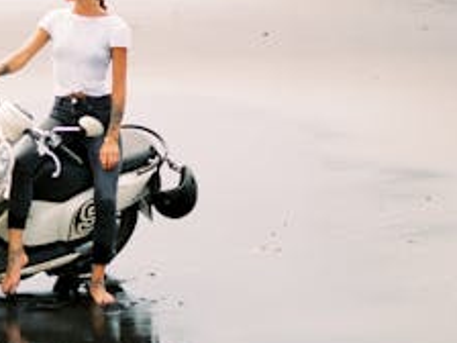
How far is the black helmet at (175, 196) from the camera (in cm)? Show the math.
Edges: (156, 212), (195, 177)
Real size: about 27.3 cm
Size in pixels = sqrt((195 - 156)^2 + (212 - 177)^2) = 52 px
Focal length: about 1760 px
Depth = focal length * real size / size in pixels = 1760 * 27.3 / 52 = 924.0 cm
